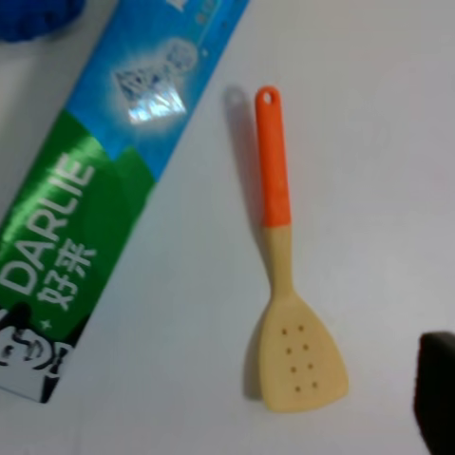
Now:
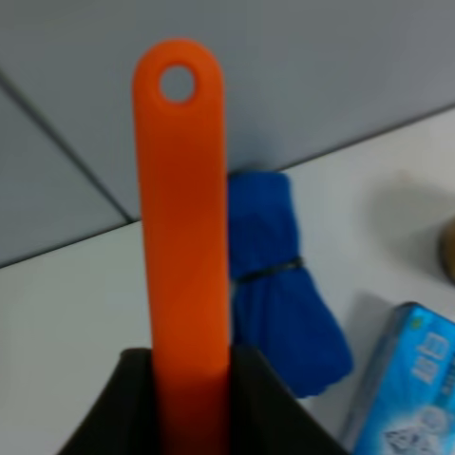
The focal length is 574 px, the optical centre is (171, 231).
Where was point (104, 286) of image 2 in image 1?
out of view
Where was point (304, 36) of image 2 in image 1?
out of view
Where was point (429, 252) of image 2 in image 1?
out of view
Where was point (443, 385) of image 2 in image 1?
[198, 12]
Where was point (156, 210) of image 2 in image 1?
moved
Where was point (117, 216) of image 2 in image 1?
out of view
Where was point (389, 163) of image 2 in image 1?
out of view
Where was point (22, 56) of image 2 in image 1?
out of view
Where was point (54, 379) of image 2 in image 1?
out of view
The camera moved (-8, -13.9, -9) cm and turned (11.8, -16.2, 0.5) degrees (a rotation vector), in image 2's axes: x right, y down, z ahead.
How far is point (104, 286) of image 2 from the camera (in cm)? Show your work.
In image 1: out of view, so can't triangulate
Depth: about 43.4 cm
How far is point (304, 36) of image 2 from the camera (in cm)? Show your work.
In image 1: out of view, so can't triangulate
Depth: about 28.4 cm
